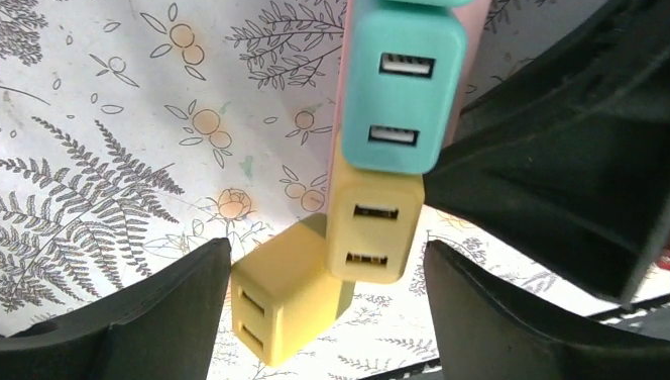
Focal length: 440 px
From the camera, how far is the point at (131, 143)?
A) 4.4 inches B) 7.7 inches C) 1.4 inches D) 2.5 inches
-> B
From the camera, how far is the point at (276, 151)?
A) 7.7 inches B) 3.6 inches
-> A
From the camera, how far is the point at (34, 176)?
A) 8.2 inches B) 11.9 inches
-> A
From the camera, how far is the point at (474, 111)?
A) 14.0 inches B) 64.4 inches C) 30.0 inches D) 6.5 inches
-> D
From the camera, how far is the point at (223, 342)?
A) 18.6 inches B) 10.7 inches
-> B
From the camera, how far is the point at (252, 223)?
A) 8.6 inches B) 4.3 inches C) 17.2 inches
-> A
